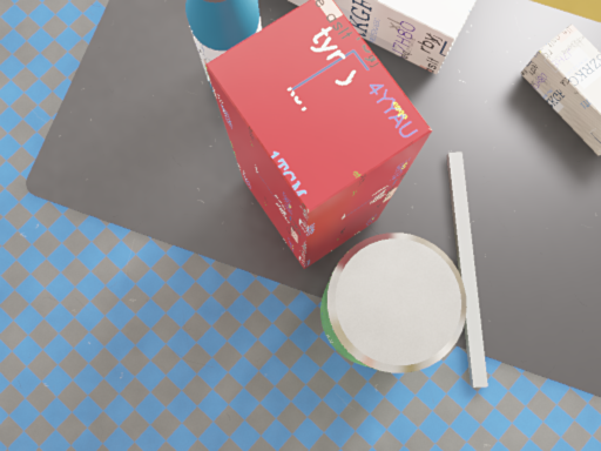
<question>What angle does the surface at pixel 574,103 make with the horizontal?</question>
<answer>Approx. 90 degrees</answer>
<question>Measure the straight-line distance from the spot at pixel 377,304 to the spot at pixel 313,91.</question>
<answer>Approx. 0.119 meters</answer>
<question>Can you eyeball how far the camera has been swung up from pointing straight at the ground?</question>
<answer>Approx. 11 degrees</answer>
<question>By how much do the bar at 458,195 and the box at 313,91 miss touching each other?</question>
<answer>Approx. 0.055 meters</answer>
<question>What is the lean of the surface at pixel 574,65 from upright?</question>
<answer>Approx. 90 degrees</answer>
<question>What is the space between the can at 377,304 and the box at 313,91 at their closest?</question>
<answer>Approx. 0.015 meters</answer>
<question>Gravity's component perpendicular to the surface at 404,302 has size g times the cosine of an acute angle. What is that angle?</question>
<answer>Approx. 0 degrees</answer>
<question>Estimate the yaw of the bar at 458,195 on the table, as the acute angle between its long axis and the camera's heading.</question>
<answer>Approx. 4 degrees</answer>
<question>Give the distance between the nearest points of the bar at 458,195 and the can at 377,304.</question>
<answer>Approx. 0.026 meters</answer>
